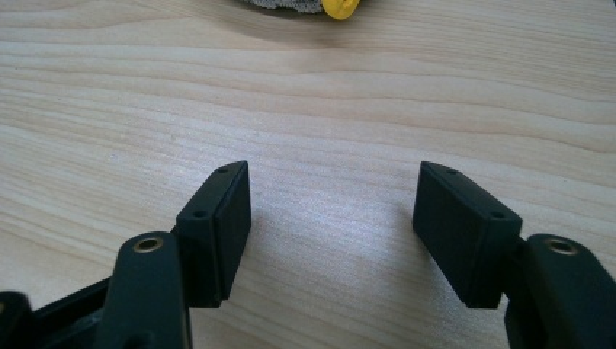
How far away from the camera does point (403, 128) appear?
12.9cm

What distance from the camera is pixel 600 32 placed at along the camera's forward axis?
0.159 meters

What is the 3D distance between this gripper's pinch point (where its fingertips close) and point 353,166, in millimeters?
17

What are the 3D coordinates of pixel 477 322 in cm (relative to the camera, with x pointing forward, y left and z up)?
(9.4, -5.1, -4.4)

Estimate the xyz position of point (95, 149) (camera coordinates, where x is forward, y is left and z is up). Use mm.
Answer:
(124, 83, 10)

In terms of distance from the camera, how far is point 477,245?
6.8 centimetres

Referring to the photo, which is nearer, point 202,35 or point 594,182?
point 594,182

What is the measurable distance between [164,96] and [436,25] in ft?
0.450

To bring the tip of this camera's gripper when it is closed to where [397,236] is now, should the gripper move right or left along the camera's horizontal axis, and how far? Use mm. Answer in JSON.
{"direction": "right", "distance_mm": 22}

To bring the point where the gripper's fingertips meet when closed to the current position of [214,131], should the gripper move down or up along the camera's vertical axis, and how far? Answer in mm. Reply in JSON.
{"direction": "up", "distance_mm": 26}

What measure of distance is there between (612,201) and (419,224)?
0.076 m

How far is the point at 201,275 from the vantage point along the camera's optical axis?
69mm

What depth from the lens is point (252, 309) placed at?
96mm

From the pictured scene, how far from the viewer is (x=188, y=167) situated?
0.120 metres

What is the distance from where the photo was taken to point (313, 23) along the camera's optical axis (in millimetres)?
160

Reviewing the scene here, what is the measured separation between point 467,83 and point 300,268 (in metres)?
0.110

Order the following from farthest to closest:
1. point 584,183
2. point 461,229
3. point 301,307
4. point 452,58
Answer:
point 452,58
point 584,183
point 301,307
point 461,229

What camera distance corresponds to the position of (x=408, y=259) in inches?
4.08

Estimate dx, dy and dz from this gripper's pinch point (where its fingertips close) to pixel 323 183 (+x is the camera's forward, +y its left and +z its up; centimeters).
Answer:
(0.4, 0.3, 0.5)

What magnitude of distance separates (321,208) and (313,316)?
0.035 m

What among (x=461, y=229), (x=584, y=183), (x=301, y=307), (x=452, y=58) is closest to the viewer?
(x=461, y=229)

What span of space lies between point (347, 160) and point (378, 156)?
12 mm

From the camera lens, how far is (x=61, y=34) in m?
0.155

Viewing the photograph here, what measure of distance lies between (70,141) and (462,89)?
0.167 metres

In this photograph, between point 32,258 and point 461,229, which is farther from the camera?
point 32,258

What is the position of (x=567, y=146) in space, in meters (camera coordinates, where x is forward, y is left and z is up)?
(0.126, -0.105, 0.012)

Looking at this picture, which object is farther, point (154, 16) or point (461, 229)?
point (154, 16)
